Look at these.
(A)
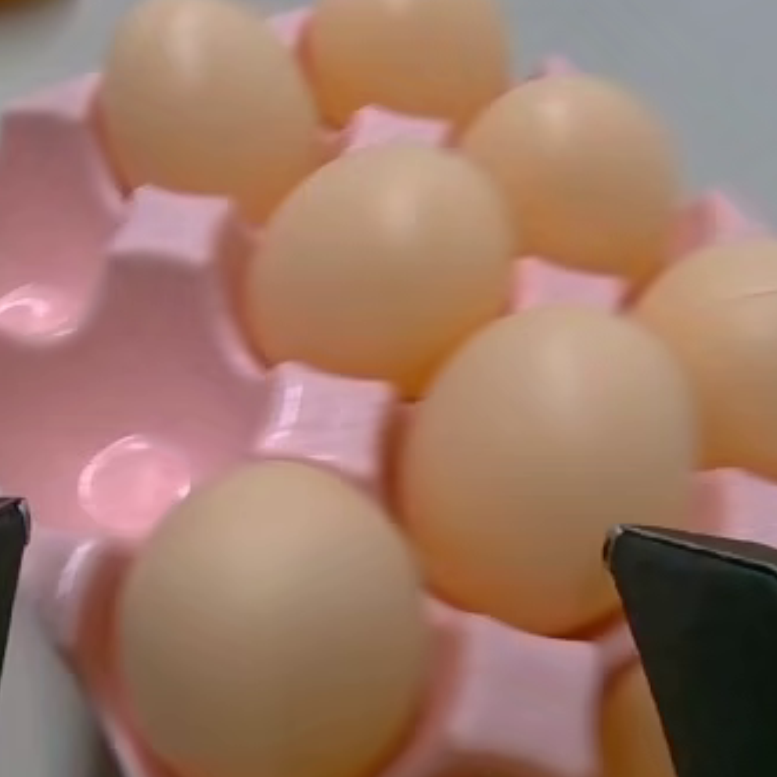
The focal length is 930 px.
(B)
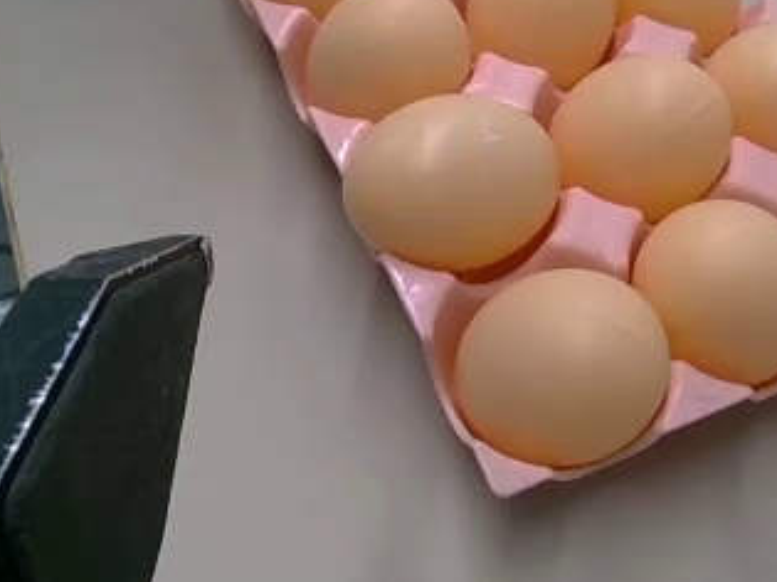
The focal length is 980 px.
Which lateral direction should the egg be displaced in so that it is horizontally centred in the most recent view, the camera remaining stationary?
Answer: left
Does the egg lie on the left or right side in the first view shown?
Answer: left
